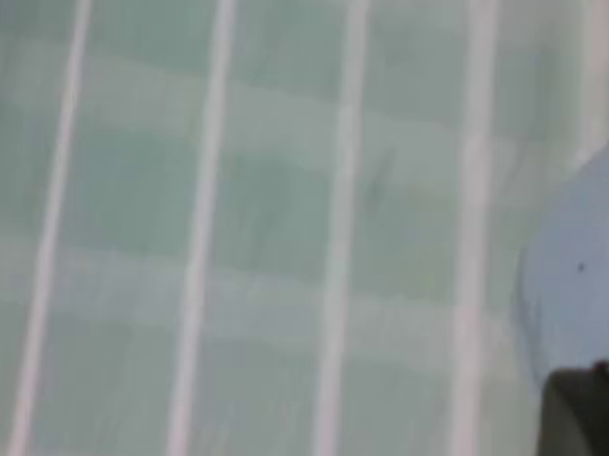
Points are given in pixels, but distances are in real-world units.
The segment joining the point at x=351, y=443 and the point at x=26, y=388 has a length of 8.5 centimeters.
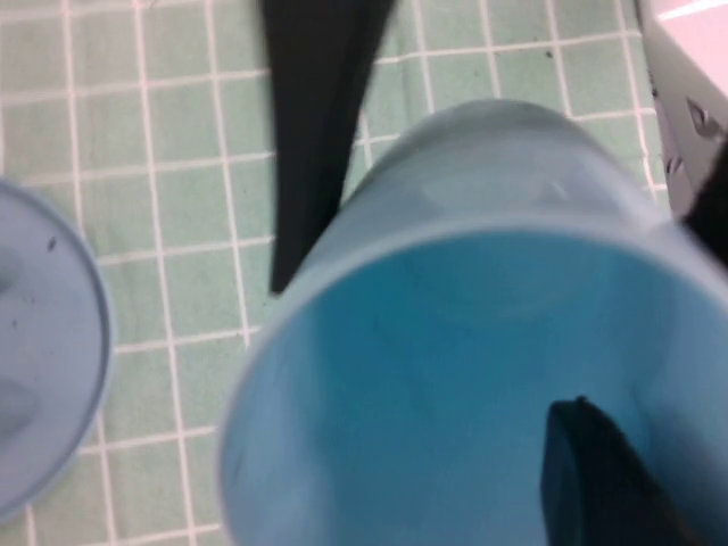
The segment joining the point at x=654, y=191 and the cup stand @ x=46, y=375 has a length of 33.8 centimeters.
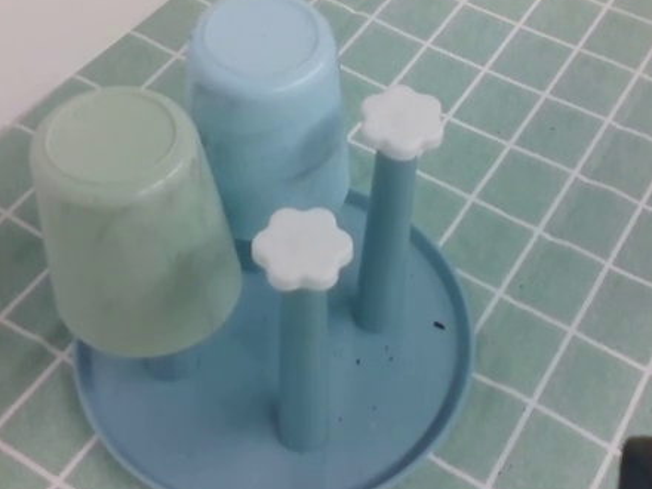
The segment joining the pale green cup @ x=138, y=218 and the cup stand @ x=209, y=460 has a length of 12.5 centimeters.
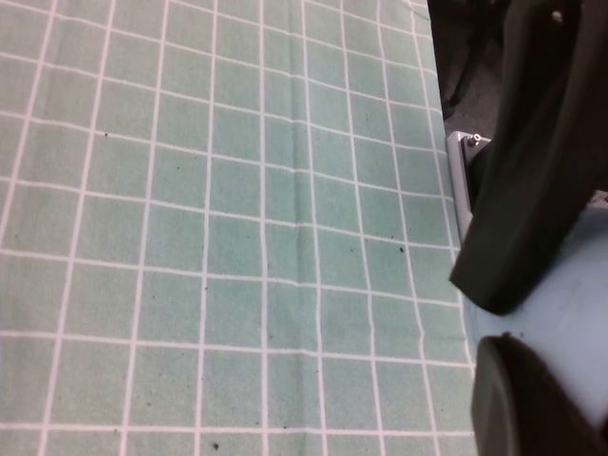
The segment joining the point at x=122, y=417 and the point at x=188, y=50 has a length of 27.9 centimeters.
